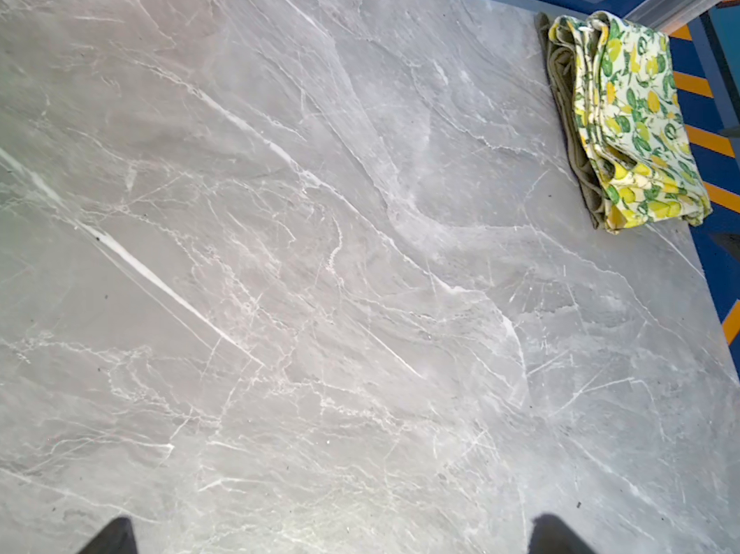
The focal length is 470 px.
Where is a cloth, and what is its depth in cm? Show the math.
Position in the image: (607, 58)
Edge pixels: (596, 13), (649, 221)
Size in pixels = √((649 − 596)² + (221 − 13)²) = 215 px
True size ≈ 21.3 cm
Distance = focal length × true size ÷ size in pixels = 470 × 21.3 ÷ 215 = 46.6 cm
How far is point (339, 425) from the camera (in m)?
0.32
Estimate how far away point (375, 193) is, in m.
0.38
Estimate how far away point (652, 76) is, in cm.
54.3
